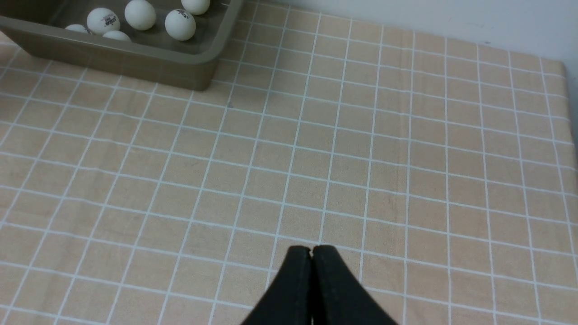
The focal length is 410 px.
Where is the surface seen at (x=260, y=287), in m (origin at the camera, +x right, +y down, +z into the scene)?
(-0.039, 0.122, 0.424)

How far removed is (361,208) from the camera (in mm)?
477

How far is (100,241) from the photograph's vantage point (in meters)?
0.43

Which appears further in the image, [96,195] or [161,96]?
[161,96]

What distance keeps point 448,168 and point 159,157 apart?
0.35m

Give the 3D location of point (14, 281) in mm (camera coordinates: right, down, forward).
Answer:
(-282, 111, 408)

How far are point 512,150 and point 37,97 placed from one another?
0.61 meters

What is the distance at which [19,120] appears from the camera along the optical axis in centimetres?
49.5

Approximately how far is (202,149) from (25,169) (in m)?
0.20

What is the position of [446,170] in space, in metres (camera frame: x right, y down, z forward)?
(0.185, 0.001, 0.511)

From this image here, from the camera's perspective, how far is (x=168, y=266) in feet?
1.40

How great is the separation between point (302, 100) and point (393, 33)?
0.19m

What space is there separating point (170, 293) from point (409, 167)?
1.018ft

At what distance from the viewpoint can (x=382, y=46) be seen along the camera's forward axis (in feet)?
1.98

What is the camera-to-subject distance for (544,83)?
59.6 centimetres

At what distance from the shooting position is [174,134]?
0.50m

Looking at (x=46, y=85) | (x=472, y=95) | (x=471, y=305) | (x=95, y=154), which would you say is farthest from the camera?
(x=472, y=95)

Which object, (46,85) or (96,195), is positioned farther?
(46,85)

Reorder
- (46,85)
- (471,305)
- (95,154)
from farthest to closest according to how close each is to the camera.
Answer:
1. (46,85)
2. (95,154)
3. (471,305)

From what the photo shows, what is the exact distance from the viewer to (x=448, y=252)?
0.46 meters

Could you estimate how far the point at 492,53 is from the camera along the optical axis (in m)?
0.62

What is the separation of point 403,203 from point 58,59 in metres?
0.47

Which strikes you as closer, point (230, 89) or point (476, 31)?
point (230, 89)
